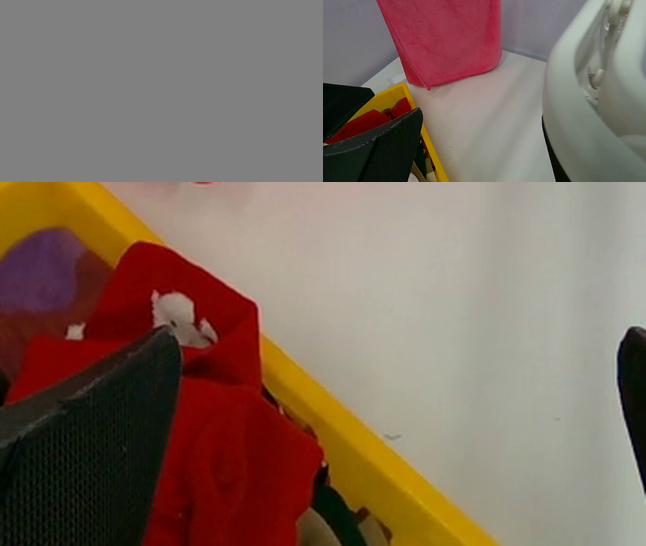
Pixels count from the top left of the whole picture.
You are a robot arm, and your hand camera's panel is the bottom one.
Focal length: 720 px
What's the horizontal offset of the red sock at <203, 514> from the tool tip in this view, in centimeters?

left: 5.5

